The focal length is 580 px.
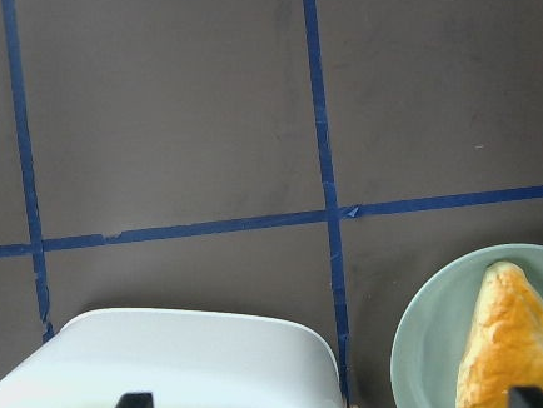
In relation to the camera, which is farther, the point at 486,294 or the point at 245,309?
the point at 245,309

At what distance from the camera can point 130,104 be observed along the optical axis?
18.79 inches

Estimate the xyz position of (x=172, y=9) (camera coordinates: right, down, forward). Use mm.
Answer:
(-81, -158, 470)

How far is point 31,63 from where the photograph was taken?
1.562 ft

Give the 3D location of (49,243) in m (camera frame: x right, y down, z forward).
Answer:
(-0.184, 0.033, 0.488)

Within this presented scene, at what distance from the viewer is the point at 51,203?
0.48 m

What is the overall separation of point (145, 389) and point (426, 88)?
0.31 m

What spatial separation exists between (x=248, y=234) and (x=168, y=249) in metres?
0.07

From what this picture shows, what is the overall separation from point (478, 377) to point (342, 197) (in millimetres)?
175

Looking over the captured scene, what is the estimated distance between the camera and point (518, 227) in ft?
1.57

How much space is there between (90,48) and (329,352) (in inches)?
12.33

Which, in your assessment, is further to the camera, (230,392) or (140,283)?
(140,283)

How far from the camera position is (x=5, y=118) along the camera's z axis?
480 mm

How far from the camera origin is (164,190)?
1.583 ft

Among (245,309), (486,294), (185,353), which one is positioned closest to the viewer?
(185,353)

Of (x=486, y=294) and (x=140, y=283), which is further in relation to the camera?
(x=140, y=283)

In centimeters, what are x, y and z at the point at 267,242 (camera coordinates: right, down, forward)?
(-0.4, 3.2, 48.4)

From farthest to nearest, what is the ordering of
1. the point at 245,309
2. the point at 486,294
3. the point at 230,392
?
1. the point at 245,309
2. the point at 486,294
3. the point at 230,392

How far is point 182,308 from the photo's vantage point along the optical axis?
0.49 meters

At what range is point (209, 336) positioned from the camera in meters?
0.43

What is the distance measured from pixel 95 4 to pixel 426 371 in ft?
1.33

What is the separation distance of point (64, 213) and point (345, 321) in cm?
25.0

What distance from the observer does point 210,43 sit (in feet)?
1.55
